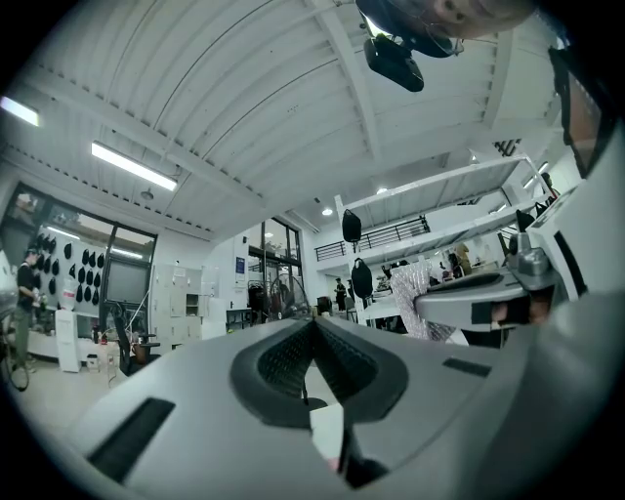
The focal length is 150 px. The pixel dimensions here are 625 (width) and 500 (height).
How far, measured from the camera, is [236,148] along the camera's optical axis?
4.813 feet

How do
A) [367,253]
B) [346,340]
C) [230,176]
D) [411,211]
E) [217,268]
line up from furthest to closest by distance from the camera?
[217,268]
[230,176]
[411,211]
[367,253]
[346,340]

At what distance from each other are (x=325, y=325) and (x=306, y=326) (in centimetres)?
1.4

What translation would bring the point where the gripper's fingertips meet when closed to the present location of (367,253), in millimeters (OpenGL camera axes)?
(392, 1, -897)

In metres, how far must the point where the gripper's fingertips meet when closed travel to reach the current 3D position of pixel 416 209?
1.72

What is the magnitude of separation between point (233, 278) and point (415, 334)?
3931mm

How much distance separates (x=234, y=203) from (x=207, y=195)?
18.74 inches

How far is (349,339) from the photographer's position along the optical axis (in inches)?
2.85

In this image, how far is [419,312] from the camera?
122 mm

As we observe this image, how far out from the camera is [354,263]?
1038mm

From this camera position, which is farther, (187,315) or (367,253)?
(187,315)

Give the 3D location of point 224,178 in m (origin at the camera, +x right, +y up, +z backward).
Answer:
(-1.195, 0.933, -1.747)

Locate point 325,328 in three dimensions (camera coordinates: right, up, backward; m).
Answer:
(0.010, -0.056, -0.092)

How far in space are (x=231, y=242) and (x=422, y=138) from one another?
443.0cm

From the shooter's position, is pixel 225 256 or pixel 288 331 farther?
pixel 225 256

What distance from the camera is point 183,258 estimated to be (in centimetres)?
239.0

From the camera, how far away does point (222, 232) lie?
3.03 m

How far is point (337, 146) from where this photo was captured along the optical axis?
1.64 metres

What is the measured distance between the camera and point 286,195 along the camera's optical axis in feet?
7.56

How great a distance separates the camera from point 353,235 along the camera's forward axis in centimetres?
107.3

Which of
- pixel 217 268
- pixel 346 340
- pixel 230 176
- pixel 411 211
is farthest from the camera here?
pixel 217 268

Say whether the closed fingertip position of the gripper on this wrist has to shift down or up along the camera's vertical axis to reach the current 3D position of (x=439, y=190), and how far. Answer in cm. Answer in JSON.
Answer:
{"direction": "up", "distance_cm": 55.4}

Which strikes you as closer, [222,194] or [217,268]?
[222,194]

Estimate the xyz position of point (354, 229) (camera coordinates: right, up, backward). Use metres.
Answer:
(0.318, 0.121, -1.070)

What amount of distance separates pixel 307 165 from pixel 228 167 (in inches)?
42.42

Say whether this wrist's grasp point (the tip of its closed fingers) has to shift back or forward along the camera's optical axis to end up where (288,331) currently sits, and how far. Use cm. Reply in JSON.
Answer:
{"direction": "back", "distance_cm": 2.9}

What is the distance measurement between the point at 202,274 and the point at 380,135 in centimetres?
383.5
